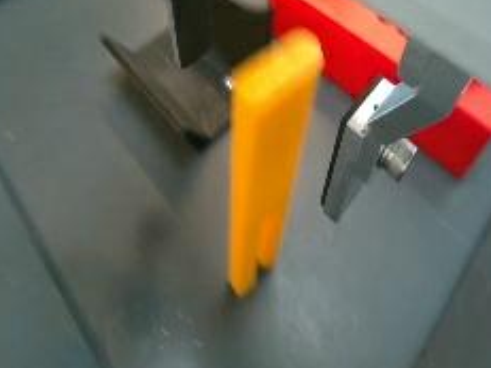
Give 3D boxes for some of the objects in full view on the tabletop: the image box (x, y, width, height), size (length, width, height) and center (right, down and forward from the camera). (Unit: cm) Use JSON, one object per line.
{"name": "orange plastic block", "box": [230, 30, 93, 266], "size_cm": [21.9, 5.3, 15.1], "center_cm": [1.7, -7.1, 24.3]}

